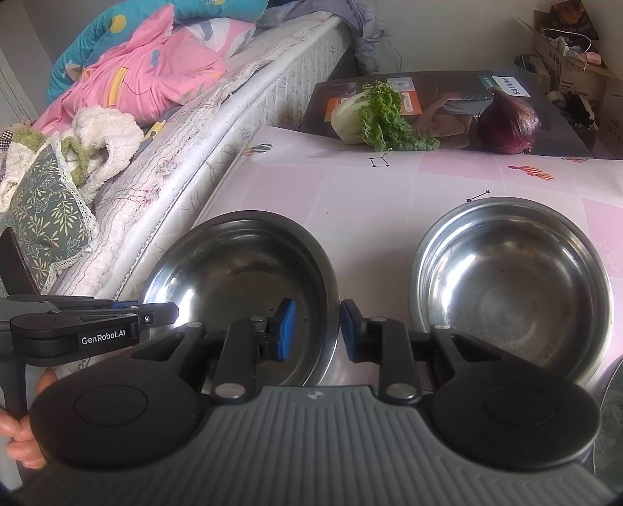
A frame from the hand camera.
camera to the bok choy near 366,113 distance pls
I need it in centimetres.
38 centimetres.

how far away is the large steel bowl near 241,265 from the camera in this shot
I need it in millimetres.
209 millimetres.

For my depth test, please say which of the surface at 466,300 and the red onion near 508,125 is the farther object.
The red onion near 508,125.

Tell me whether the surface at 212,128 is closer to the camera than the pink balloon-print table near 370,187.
No.

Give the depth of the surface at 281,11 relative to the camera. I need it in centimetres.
94 centimetres.

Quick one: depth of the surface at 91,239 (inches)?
13 inches.

